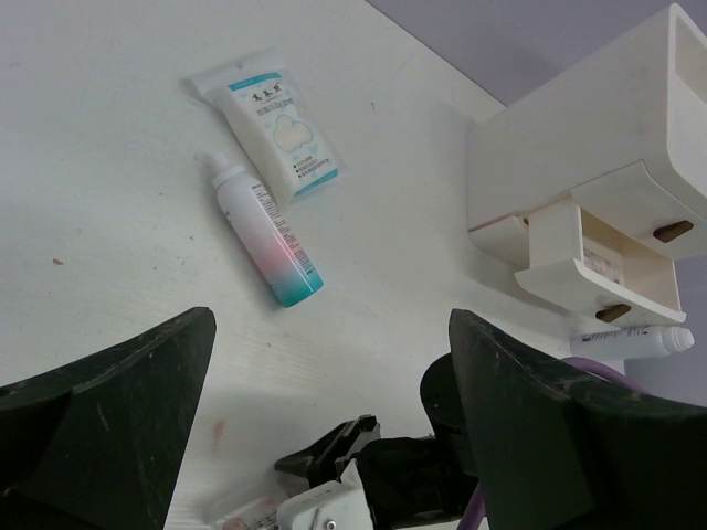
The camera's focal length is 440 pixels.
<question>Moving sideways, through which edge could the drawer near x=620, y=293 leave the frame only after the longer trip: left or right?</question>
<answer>left</answer>
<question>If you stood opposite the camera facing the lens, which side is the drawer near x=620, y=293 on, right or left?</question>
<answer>left</answer>
